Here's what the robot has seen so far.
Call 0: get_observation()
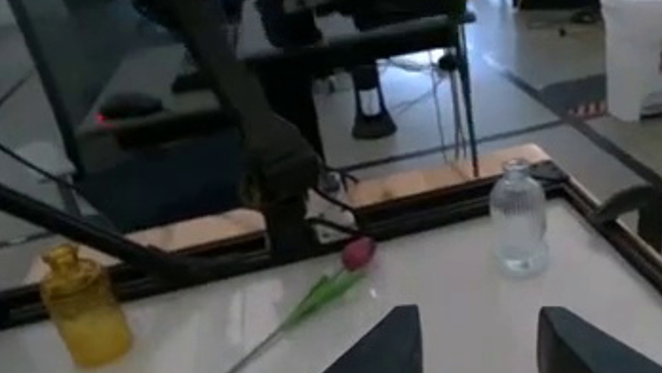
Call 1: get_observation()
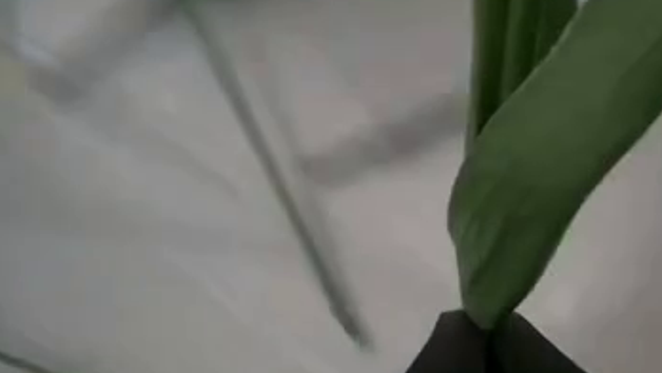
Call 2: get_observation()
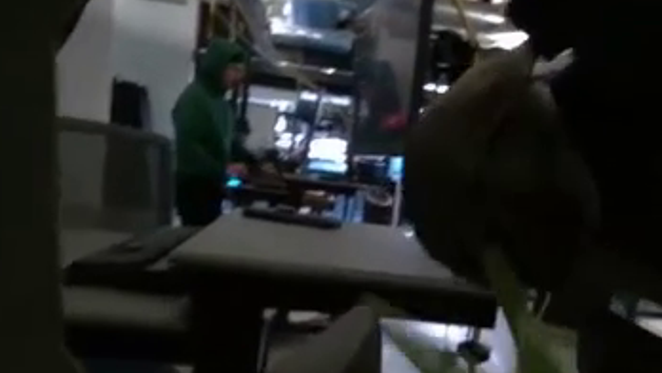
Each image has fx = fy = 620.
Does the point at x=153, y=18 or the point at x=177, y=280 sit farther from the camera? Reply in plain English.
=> the point at x=153, y=18
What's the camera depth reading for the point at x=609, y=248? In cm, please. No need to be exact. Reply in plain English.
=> Looks like 11 cm.
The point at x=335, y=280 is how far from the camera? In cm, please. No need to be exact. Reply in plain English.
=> I'd say 77 cm.
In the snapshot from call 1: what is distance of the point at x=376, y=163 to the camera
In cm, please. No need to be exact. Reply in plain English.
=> It's 25 cm away.
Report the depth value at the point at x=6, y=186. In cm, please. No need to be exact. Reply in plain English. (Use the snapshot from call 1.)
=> It's 40 cm away.
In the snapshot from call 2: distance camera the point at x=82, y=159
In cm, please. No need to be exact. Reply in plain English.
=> Looks like 154 cm.
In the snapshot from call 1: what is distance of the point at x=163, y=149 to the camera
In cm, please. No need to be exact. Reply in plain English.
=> Roughly 33 cm.
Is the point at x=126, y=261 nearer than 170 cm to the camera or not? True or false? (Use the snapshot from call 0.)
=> True
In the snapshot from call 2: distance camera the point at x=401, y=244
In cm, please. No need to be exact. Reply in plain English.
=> That's 103 cm.
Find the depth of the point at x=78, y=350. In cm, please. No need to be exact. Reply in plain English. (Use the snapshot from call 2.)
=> 76 cm or so.
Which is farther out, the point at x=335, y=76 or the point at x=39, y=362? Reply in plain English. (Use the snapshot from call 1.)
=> It would be the point at x=39, y=362.
